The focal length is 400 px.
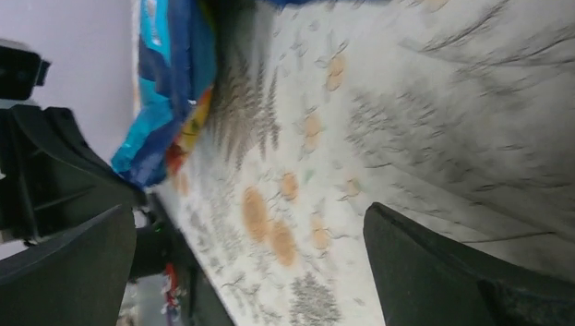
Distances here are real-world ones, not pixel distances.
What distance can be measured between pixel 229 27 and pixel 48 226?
19.2 centimetres

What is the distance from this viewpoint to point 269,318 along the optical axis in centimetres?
28.0

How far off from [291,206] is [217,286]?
0.555ft

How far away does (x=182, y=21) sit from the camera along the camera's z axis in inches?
8.58

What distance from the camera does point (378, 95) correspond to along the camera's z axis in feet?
0.56

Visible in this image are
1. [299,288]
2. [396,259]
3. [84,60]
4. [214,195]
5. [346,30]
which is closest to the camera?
[396,259]

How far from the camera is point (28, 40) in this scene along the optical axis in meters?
0.58

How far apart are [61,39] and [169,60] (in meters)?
0.49

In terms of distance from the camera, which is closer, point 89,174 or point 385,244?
point 385,244

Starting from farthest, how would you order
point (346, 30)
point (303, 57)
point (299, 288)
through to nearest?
point (299, 288) > point (303, 57) > point (346, 30)

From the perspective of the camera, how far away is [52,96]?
62.7 centimetres

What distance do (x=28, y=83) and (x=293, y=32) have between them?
0.22m

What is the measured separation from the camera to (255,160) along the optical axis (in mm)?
277

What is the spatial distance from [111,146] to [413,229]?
69.9 cm

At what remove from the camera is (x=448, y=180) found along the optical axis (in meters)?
0.15

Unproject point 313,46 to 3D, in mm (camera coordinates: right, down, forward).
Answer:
(13, -60, 207)

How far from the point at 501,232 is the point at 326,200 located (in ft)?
0.30

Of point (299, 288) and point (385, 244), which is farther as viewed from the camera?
point (299, 288)

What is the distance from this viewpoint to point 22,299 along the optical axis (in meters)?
0.07

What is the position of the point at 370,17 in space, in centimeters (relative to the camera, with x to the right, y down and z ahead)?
(3.4, -6.1, 17.0)

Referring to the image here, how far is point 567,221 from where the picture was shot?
0.12 m

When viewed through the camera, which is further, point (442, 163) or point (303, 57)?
point (303, 57)

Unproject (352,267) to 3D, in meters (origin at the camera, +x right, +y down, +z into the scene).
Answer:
(0.031, 0.050, 0.196)
